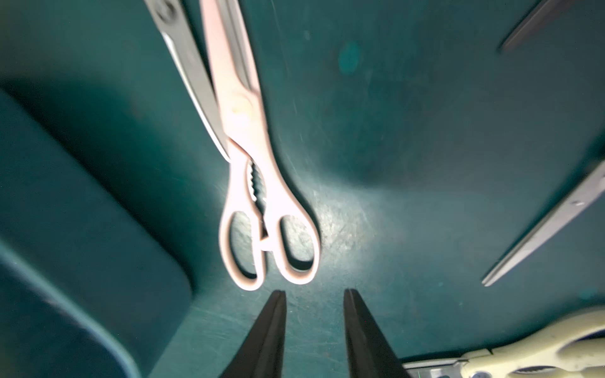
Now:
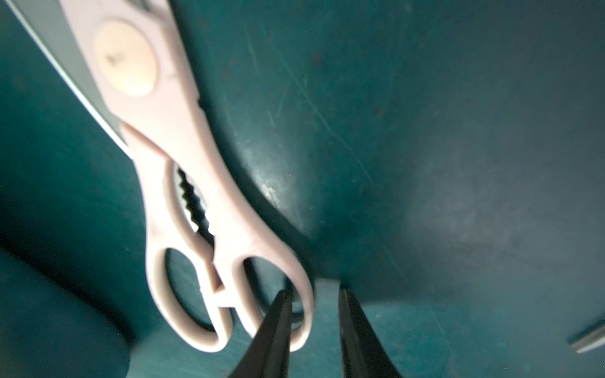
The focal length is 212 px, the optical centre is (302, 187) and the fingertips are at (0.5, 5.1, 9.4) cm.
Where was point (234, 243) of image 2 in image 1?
[278, 207]
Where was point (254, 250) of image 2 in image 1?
[290, 212]
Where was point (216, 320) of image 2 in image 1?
[258, 263]
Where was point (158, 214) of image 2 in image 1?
[235, 190]
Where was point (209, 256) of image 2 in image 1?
[260, 217]
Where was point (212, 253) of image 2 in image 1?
[262, 215]
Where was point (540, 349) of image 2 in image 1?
[465, 287]
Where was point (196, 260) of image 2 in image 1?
[253, 218]
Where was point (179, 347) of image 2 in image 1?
[224, 295]
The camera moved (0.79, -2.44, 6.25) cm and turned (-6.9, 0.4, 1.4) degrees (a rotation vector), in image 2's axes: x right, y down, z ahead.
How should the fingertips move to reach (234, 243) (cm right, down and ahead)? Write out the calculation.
In image 1: (278, 207)
Lens distortion: small
With the camera's turn undone = (278, 207) rotated by (6.9, -0.4, -1.4) degrees = (277, 182)
Disparity in y = 182 - 243 = -61 px
Pixels from centre = 182 - 187 = -5 px
Depth = (focal length · move down - pixels from centre · move ahead) / disparity = (212 · (-2.44) - (-5) · 6.25) / (-61) = (-517.28 - (-31.25)) / (-61) = -486.03 / (-61) = 8.0 cm
Right of the camera = (x - centre x) · depth / focal length = (234 - 302) · 8.0 / 212 = -2.6 cm
Down from the camera = (y - centre y) · depth / focal length = (243 - 187) · 8.0 / 212 = 2.1 cm
Offset = (right, down, depth) - fingertips = (-2.6, 2.1, 8.0) - (0.5, 5.1, 9.4) = (-3.1, -3.0, -1.4) cm
Between the fingers? no
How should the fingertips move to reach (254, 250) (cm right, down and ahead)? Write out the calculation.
In image 1: (290, 212)
Lens distortion: small
With the camera's turn undone = (290, 212) rotated by (6.9, -0.4, -1.4) degrees = (289, 187)
Disparity in y = 187 - 250 = -63 px
Pixels from centre = 187 - 187 = 0 px
Depth = (focal length · move down - pixels from centre · move ahead) / disparity = (212 · (-2.44) - 0 · 6.25) / (-63) = (-517.28 - 0) / (-63) = -517.28 / (-63) = 8.2 cm
Right of the camera = (x - centre x) · depth / focal length = (254 - 302) · 8.2 / 212 = -1.9 cm
Down from the camera = (y - centre y) · depth / focal length = (250 - 187) · 8.2 / 212 = 2.4 cm
Offset = (right, down, depth) - fingertips = (-1.9, 2.4, 8.2) - (0.5, 5.1, 9.4) = (-2.4, -2.7, -1.2) cm
Between the fingers? no
